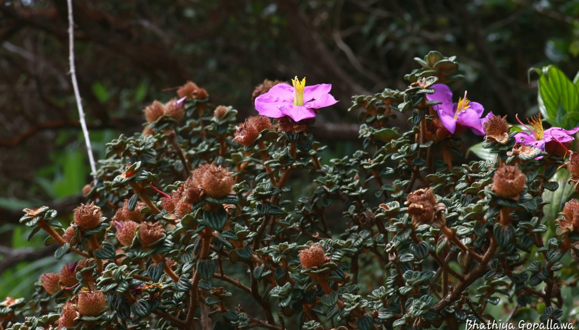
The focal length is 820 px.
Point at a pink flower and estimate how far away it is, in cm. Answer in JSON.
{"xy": [294, 100], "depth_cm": 44.4}
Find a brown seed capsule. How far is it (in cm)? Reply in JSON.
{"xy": [508, 182], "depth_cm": 36.7}
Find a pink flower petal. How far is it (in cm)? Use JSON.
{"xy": [274, 101], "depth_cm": 45.4}
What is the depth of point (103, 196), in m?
0.530
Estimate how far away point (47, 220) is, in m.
0.431
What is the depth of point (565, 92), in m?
0.574
